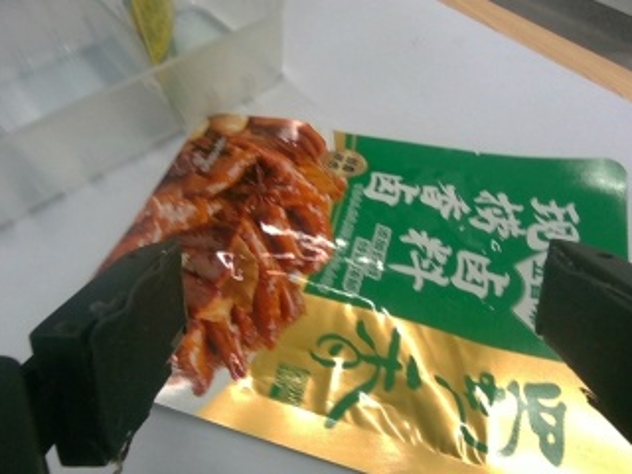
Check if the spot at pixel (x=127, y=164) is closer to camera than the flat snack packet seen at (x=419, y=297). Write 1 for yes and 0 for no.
0
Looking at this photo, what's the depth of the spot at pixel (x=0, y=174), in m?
0.197m
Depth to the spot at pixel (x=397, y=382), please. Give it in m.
0.166m
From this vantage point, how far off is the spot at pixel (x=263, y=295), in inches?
7.3in
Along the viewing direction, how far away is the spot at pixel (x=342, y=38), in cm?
30.4cm
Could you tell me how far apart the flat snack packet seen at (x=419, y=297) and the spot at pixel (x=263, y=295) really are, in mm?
67mm
